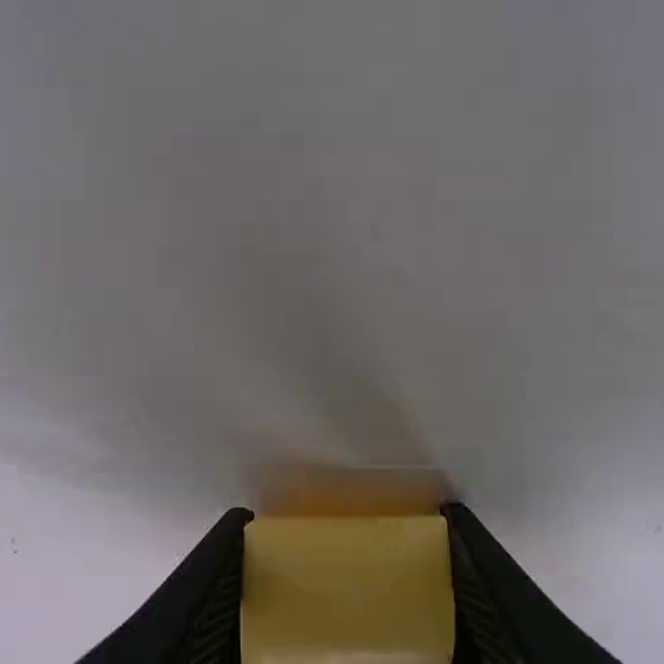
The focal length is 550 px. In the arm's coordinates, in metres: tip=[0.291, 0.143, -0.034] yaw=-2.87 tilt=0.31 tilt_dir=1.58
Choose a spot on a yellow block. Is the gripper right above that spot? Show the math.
Yellow block: at (349, 596)
Going straight down, the gripper lands at: (357, 504)
Error right in the picture: about 0.000 m
Error up in the picture: about 0.008 m, after correcting for the viewing angle (in raw pixels, the point is below the landing spot)
Picture right, in the arm's axes = (cos(yaw), sin(yaw)) = (cos(-2.87), sin(-2.87)) = (-0.963, -0.268)
Picture up, in the arm's axes = (-sin(yaw), cos(yaw)) = (0.268, -0.963)
Move = error right * picture right + error up * picture up = 0.000 * (-0.963, -0.268) + 0.008 * (0.268, -0.963) = (0.002, -0.008) m
New position = tip + move = (0.291, 0.143) + (0.002, -0.008) = (0.293, 0.135) m
Distance to move = sqrt(0.002^2 + (-0.008)^2) = 0.008 m
Lined up (within 0.02 m)? 0.008 < 0.02, so yes
